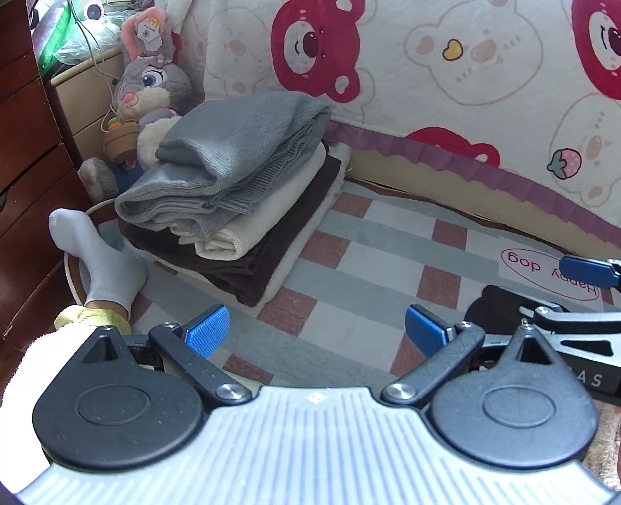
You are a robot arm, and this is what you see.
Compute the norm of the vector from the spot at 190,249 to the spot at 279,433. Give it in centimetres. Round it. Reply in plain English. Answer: Around 38 centimeters, point to point.
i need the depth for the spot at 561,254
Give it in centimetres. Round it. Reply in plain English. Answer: Approximately 46 centimeters.
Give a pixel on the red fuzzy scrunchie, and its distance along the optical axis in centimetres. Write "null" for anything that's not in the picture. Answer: null
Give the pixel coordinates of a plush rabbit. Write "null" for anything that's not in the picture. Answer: 151,85
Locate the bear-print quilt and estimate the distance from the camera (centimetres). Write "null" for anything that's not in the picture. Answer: 446,70, 41 centimeters
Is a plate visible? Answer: no
